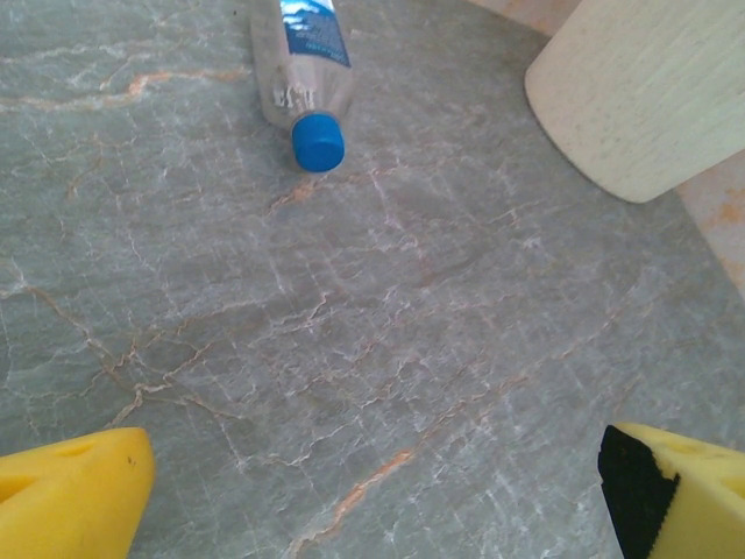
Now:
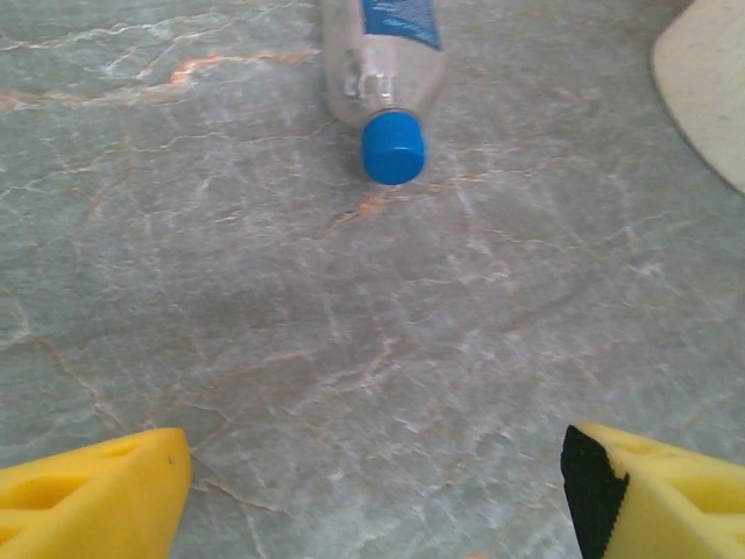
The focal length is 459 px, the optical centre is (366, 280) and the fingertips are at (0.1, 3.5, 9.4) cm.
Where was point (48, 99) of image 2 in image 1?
[24, 103]
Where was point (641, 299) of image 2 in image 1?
[526, 264]
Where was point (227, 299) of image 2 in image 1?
[190, 261]
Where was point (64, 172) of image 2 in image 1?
[44, 161]
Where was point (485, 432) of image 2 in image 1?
[407, 361]
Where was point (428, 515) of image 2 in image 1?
[366, 422]
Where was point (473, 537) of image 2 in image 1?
[402, 437]
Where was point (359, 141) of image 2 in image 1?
[289, 140]
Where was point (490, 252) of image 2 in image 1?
[402, 227]
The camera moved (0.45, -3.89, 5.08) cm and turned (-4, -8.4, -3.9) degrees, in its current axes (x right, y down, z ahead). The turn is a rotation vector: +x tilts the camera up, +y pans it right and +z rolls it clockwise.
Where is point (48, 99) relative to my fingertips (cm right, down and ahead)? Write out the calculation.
In image 1: (24, 103)
Lens distortion: small
Corrected for the turn = (24, 103) rotated by (4, 8.4, 3.9) degrees = (123, 63)
Disparity in x = 123 - 48 = 75 px
Pixels from centre = 123 - 366 = -243 px
Depth = (focal length * move right - pixels from centre * move ahead) / disparity = (459 * 0.45 - (-243) * 5.08) / 75 = (206.55 - (-1234.44)) / 75 = 1440.99 / 75 = 19.2 cm
Right of the camera ≈ -13.5 cm
Down from the camera ≈ -7.7 cm
From the fingertips = (right, down, depth) - fingertips = (-13.5, -7.7, 19.2) - (0.1, 3.5, 9.4) = (-13.6, -11.2, 9.8) cm
Would closing now pinch that exact spot? no
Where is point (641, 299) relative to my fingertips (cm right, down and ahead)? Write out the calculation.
In image 1: (526, 264)
Lens distortion: small
Corrected for the turn = (526, 264) rotated by (4, 8.4, 3.9) degrees = (609, 244)
Disparity in y = 244 - 299 = -55 px
Pixels from centre = 244 - 280 = -36 px
Depth = (focal length * move down - pixels from centre * move ahead) / disparity = (459 * (-3.89) - (-36) * 5.08) / (-55) = (-1785.51 - (-182.88)) / (-55) = -1602.63 / (-55) = 29.1 cm
Right of the camera = (x - centre x) * depth / focal length = (641 - 366) * 29.1 / 459 = 17.4 cm
Down from the camera = (y - centre y) * depth / focal length = (299 - 280) * 29.1 / 459 = 1.2 cm
From the fingertips = (right, down, depth) - fingertips = (17.4, 1.2, 29.1) - (0.1, 3.5, 9.4) = (17.3, -2.3, 19.7) cm
Would closing now pinch that exact spot? no
